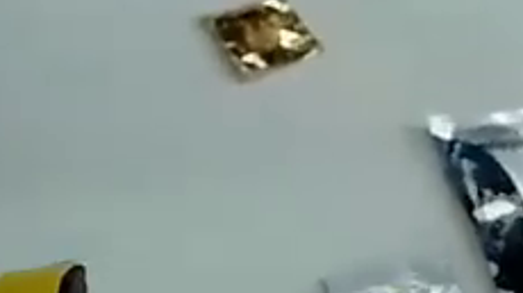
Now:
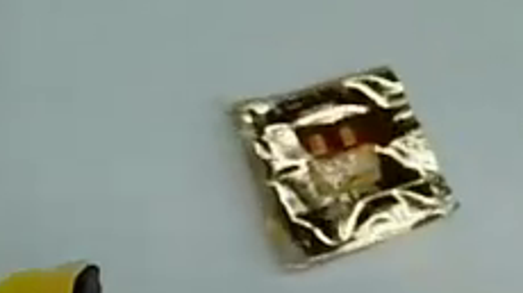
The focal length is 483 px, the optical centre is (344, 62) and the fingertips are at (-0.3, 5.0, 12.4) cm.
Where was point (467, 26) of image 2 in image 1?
out of view
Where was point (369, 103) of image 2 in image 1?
[276, 11]
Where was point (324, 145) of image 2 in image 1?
[252, 30]
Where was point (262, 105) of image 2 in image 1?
[215, 14]
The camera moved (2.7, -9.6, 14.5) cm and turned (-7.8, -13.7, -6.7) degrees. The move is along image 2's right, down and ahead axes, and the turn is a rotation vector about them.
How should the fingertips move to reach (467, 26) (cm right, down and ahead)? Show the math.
Match in image 1: out of view, so can't triangulate
Estimated depth ≈ 20.7 cm
Right of the camera = (x − centre x) × depth / focal length = (467 − 344) × 20.7 / 483 = 5.3 cm
Down from the camera = (y − centre y) × depth / focal length = (26 − 62) × 20.7 / 483 = -1.5 cm
From the fingertips = (right, down, depth) − fingertips = (5.3, -1.5, 20.7) − (-0.3, 5.0, 12.4) = (5.6, -6.5, 8.3) cm
Would closing now pinch that exact spot? no
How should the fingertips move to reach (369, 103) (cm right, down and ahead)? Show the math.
Match in image 1: (276, 11)
Lens distortion: small
Without the rotation = (276, 11) rotated by (7.8, 13.7, 6.7) degrees = (402, -58)
Shift in y = -58 − 103 = -161 px
Pixels from centre = -58 − 62 = -120 px
Depth = (focal length × move down − pixels from centre × move ahead) / shift = (483 × (-9.6) − (-120) × 14.5) / (-161) = (-4636.8 − (-1740)) / (-161) = -2896.8 / (-161) = 18.0 cm
Right of the camera = (x − centre x) × depth / focal length = (369 − 344) × 18.0 / 483 = 0.9 cm
Down from the camera = (y − centre y) × depth / focal length = (103 − 62) × 18.0 / 483 = 1.5 cm
From the fingertips = (right, down, depth) − fingertips = (0.9, 1.5, 18.0) − (-0.3, 5.0, 12.4) = (1.2, -3.5, 5.6) cm
Would closing now pinch that exact spot? no
